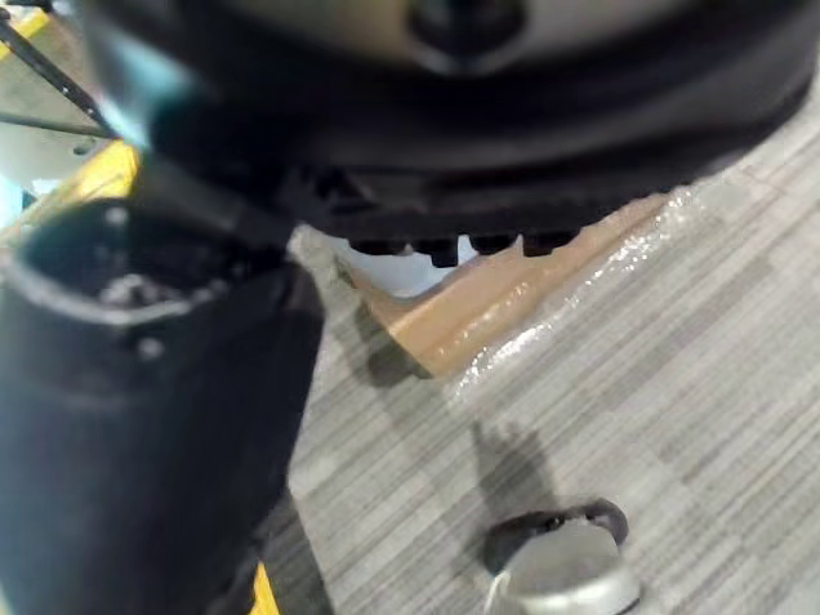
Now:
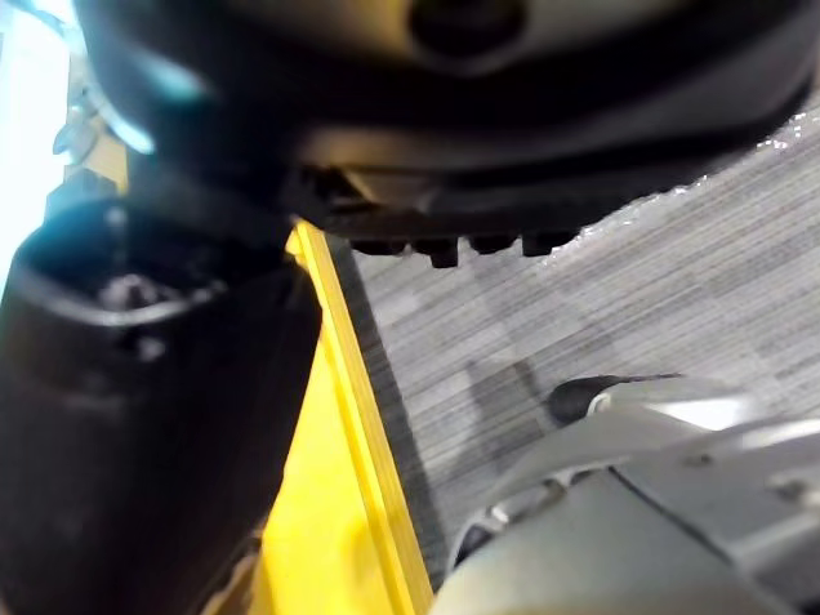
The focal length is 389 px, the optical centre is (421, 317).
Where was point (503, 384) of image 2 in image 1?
[437, 539]
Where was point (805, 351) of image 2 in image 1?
[702, 450]
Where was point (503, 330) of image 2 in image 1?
[428, 476]
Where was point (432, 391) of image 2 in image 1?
[365, 561]
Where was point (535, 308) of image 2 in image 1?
[454, 447]
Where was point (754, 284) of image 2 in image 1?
[639, 392]
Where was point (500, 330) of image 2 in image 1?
[425, 477]
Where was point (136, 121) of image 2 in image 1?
on the gripper
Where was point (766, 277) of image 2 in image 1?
[647, 384]
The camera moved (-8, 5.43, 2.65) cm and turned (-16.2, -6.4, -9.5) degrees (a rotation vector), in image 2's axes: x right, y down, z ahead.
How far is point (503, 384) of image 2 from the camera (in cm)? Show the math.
In image 1: (437, 539)
Lens distortion: small
Without the rotation = (437, 539) rotated by (16.2, 6.4, 9.5) degrees = (452, 415)
Parallax in x = 452 - 503 = -51 px
Pixels from centre = 452 - 421 = 31 px
Depth = (focal length × move right - pixels from centre × move ahead) / parallax = (389 × (-8) - 31 × 2.65) / (-51) = (-3112 - 82.15) / (-51) = -3194.15 / (-51) = 62.6 cm
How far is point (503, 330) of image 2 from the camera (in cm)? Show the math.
In image 1: (428, 476)
Lens distortion: small
Without the rotation = (428, 476) rotated by (16.2, 6.4, 9.5) degrees = (454, 361)
Parallax in x = 454 - 503 = -49 px
Pixels from centre = 454 - 421 = 33 px
Depth = (focal length × move right - pixels from centre × move ahead) / parallax = (389 × (-8) - 33 × 2.65) / (-49) = (-3112 - 87.45) / (-49) = -3199.45 / (-49) = 65.3 cm
